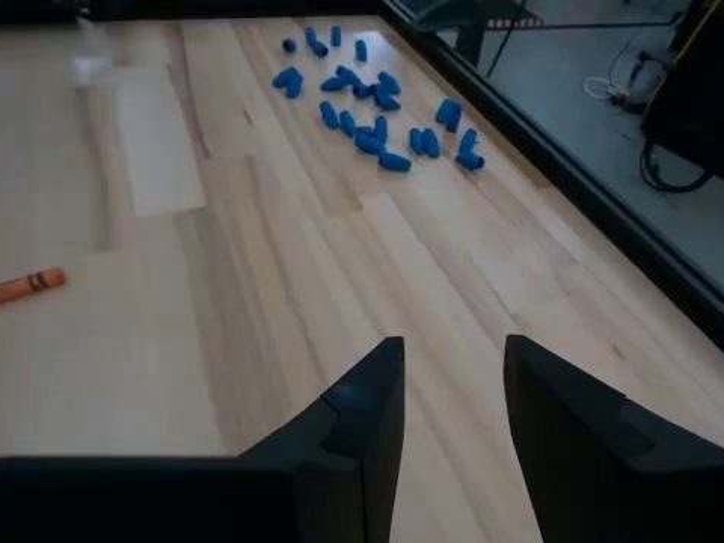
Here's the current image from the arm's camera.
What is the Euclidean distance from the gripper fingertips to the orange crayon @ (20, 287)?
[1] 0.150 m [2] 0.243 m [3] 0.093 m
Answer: 2
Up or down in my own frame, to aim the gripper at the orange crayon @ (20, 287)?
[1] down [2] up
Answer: 1
